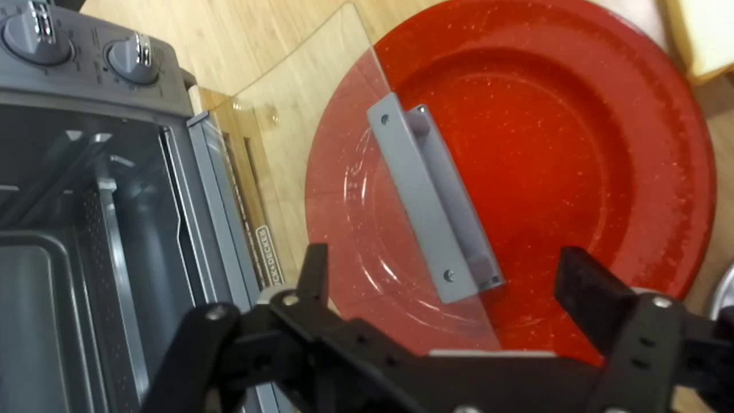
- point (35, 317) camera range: 42.1 cm.
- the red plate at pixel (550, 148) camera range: 26.1 cm.
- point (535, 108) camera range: 26.6 cm.
